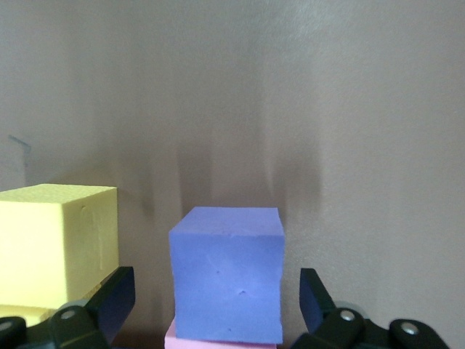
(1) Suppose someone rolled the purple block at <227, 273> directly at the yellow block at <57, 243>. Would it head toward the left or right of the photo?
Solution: left
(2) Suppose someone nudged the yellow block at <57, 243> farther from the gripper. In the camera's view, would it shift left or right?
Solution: left
